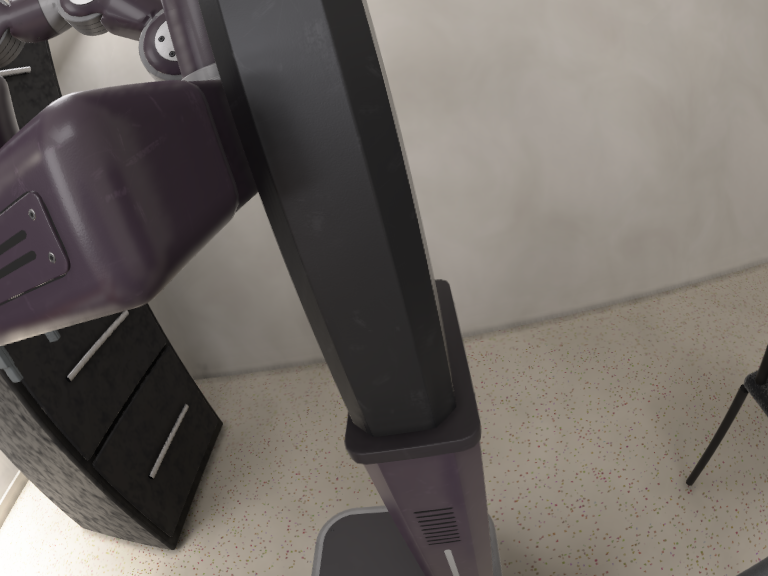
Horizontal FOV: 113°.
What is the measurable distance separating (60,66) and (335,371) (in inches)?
79.08

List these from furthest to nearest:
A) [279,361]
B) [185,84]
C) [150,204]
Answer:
[279,361] > [185,84] > [150,204]

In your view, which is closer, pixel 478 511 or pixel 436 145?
pixel 478 511

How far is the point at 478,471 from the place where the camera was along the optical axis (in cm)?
32.3

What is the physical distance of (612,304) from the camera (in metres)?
1.689

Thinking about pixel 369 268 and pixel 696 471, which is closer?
pixel 369 268

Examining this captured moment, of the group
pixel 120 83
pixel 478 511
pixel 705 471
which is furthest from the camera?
pixel 120 83

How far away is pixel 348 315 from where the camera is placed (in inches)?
9.26

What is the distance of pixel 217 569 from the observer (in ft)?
3.253

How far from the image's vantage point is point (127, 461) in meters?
0.991

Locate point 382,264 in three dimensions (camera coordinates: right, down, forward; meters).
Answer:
(-0.001, -0.013, 0.217)

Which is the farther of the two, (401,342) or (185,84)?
(401,342)

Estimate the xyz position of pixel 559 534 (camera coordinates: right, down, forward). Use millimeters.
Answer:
(505, 710, 885)

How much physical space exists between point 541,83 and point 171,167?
4.828ft

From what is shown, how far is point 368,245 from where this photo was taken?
212 mm

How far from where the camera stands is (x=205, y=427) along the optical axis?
1470 mm

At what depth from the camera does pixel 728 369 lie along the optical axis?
1.114 metres

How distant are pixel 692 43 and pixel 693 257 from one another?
1046mm

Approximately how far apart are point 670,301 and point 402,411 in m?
1.909

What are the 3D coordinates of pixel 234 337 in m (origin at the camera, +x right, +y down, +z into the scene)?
(-0.749, 0.248, 1.841)

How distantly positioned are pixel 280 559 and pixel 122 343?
2.929 ft

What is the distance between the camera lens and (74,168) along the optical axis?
8.5cm

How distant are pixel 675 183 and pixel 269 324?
6.606 feet
